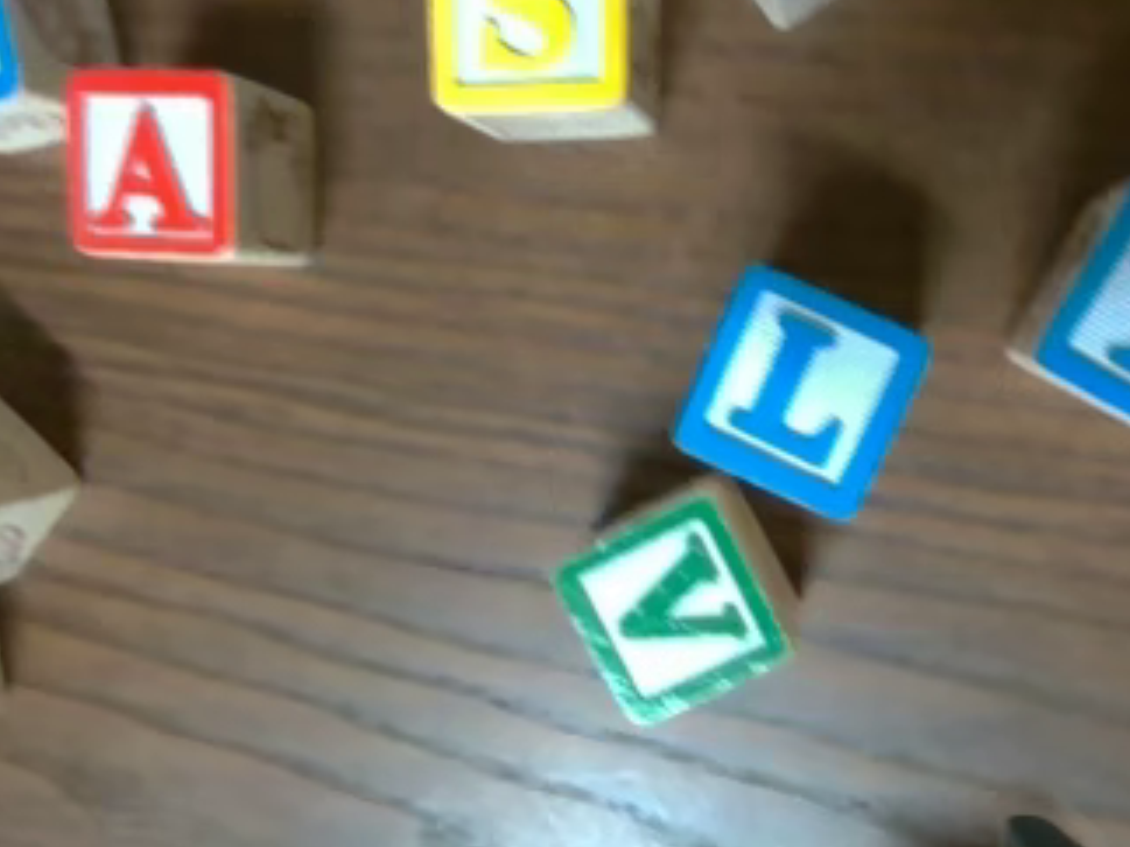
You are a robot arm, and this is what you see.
(1) Find the true width of the blue block located at (813, 369).
Solution: roughly 3.0 cm
